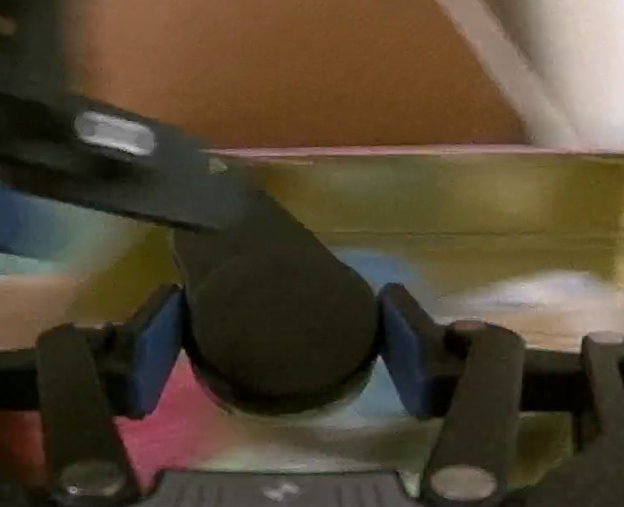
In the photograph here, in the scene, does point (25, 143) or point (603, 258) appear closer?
point (25, 143)

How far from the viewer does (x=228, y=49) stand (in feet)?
1.35

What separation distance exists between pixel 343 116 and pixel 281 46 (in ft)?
0.21

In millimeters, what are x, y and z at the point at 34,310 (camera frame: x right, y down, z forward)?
(-130, 30, 274)

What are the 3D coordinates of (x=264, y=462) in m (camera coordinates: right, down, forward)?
(-0.016, 0.077, 0.219)

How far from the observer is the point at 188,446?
0.705ft

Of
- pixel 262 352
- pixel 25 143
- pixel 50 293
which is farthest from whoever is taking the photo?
pixel 50 293

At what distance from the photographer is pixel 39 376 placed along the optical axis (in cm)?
8.1

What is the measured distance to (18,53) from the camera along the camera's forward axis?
74mm

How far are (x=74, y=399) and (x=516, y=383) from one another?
0.06 meters

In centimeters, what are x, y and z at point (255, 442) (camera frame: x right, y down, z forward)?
(-2.0, 7.2, 22.8)

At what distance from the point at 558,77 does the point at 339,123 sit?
0.620 ft

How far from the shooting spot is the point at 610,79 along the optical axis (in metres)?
0.46

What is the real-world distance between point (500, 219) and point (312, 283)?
30.2 centimetres

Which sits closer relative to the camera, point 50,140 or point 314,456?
point 50,140

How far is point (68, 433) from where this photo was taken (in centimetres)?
6.8

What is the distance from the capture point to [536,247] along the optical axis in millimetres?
405

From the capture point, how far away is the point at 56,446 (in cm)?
6.5

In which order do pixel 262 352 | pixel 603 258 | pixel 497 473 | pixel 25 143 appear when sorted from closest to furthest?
pixel 497 473 → pixel 25 143 → pixel 262 352 → pixel 603 258

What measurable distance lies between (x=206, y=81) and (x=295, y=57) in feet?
0.21

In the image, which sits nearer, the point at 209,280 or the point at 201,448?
the point at 209,280

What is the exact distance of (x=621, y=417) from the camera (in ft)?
0.23

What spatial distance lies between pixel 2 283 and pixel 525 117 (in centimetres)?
37.2
